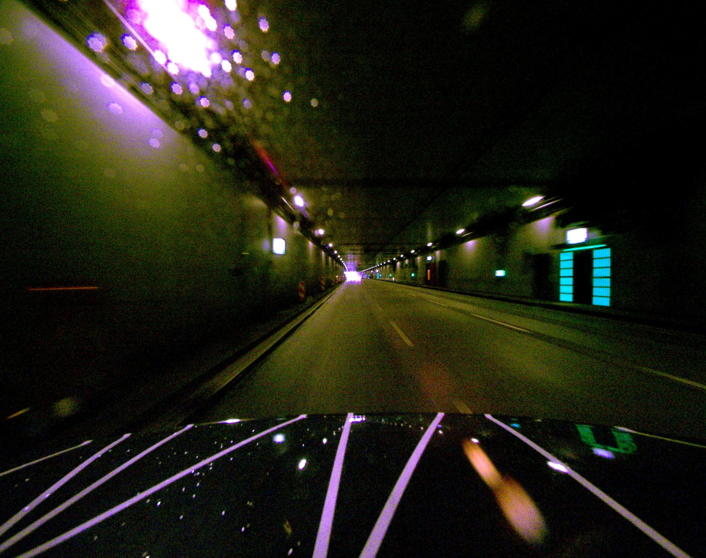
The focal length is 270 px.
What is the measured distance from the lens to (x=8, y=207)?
99.7 inches

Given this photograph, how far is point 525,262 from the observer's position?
47.4 feet

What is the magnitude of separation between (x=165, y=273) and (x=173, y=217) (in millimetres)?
1051

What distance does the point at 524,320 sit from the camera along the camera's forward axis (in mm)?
8741

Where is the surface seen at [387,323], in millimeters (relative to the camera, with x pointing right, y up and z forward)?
(1160, -1512, 9088)

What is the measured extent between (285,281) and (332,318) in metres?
3.46

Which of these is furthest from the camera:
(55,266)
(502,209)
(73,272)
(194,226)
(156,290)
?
(502,209)

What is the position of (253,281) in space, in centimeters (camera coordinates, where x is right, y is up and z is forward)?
(-324, -8, 865)

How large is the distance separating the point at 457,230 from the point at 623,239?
13.1m

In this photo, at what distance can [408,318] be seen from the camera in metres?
9.91

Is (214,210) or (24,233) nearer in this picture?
(24,233)

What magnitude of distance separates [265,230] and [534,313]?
1045cm

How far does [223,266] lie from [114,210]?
308 centimetres

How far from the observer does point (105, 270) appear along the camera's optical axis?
3.53 m

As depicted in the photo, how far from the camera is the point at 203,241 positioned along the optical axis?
5.85m

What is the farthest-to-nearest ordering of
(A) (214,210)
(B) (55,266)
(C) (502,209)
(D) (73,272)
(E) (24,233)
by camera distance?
(C) (502,209), (A) (214,210), (D) (73,272), (B) (55,266), (E) (24,233)

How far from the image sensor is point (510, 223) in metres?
15.7

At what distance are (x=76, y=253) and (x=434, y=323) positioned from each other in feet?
27.6

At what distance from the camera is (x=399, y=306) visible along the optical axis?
13634mm

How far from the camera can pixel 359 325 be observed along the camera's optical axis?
30.5 ft

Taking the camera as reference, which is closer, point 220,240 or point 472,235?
point 220,240

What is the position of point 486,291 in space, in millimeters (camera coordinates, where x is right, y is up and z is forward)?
(9272, -864, 18634)
